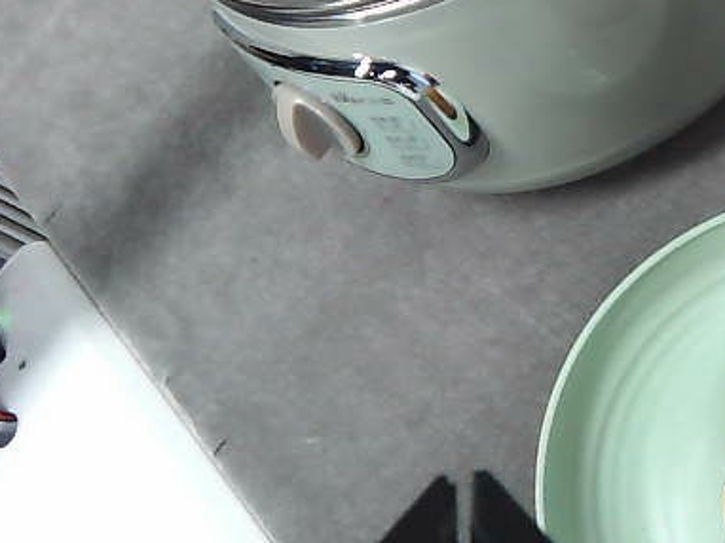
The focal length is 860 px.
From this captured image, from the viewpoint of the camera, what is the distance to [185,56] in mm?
544

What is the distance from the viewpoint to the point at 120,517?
422 mm

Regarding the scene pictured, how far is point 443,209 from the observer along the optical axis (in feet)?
1.291

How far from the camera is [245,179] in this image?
1.551 ft

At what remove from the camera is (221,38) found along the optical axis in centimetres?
53.2

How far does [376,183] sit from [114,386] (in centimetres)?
17.4

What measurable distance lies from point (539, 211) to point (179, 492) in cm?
21.1

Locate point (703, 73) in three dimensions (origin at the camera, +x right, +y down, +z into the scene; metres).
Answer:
(0.120, -0.070, 0.295)

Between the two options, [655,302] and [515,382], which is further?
[515,382]

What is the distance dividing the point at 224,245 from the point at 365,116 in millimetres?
172

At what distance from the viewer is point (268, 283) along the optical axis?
1.426 ft

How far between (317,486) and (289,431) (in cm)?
3.2

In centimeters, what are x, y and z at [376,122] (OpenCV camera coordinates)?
(0.5, -5.3, 31.0)

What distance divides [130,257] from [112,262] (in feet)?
0.042

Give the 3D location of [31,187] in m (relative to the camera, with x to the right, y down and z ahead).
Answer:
(-0.208, -0.053, 0.576)

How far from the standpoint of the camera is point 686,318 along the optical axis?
0.301 m

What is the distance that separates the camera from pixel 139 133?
0.538m

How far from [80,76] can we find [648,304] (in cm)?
43.4

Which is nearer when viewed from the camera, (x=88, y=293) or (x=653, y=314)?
(x=653, y=314)

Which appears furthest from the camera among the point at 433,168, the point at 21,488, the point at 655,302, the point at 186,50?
the point at 186,50

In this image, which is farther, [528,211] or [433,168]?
[528,211]

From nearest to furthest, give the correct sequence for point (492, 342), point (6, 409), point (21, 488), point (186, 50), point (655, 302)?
1. point (655, 302)
2. point (492, 342)
3. point (21, 488)
4. point (6, 409)
5. point (186, 50)

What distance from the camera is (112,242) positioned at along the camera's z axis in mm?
512
